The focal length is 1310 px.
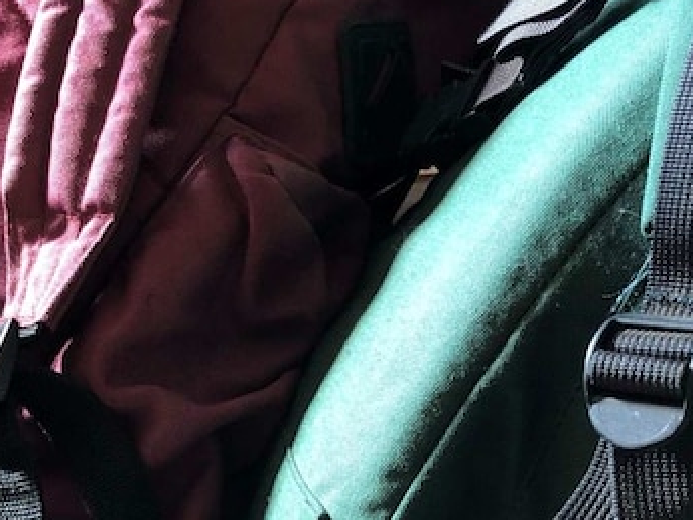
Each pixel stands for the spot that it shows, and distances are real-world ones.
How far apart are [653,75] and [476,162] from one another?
91 mm

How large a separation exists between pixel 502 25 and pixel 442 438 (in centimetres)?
18

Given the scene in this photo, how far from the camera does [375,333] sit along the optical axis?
0.45 meters

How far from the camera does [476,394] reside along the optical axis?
392 millimetres

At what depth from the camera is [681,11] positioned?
387mm

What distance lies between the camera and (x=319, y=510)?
428 mm

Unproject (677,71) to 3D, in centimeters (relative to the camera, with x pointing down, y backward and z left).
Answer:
(-5, -37, -9)

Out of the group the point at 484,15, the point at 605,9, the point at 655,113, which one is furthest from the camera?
the point at 484,15

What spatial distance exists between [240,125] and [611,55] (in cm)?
14

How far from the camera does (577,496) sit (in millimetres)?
357

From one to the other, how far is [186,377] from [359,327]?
0.22 feet

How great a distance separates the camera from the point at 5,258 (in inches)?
19.0

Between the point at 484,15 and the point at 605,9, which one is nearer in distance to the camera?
the point at 605,9

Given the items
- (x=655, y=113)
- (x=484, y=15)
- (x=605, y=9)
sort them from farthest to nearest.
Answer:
(x=484, y=15) > (x=605, y=9) > (x=655, y=113)

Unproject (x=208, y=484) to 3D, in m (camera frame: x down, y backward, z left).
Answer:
(0.08, -0.48, 0.05)

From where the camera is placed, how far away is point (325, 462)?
17.1 inches

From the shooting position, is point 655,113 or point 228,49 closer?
point 655,113

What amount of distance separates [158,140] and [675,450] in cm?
23

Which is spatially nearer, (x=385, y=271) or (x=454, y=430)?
(x=454, y=430)

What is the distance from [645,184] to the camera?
384mm

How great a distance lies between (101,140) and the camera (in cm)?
47

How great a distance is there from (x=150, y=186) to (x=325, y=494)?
0.13m

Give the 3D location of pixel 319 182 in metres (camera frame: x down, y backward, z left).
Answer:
(-0.03, -0.50, 0.01)
